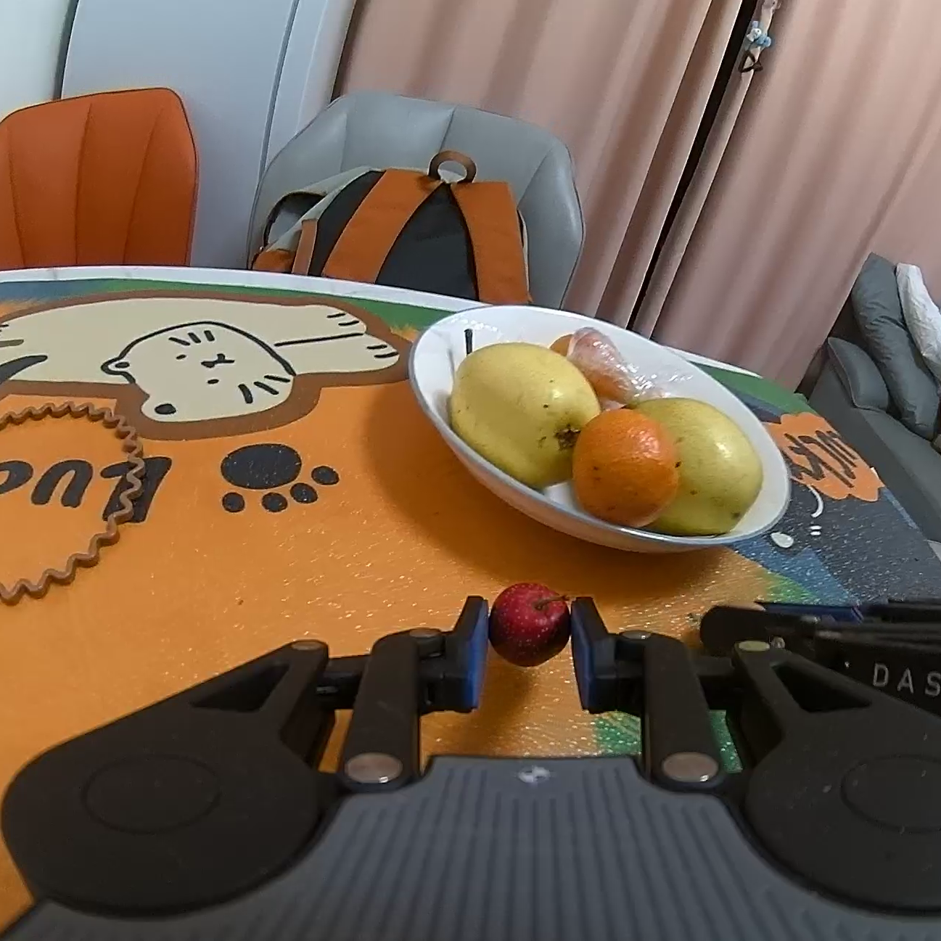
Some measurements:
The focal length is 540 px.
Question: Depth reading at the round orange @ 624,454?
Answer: 18.3 centimeters from the camera.

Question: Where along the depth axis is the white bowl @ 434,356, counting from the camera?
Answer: Its depth is about 26.1 centimeters.

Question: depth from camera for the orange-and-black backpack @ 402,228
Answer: It's roughly 59.1 centimeters from the lens.

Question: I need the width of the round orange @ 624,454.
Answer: Roughly 3.8 centimeters.

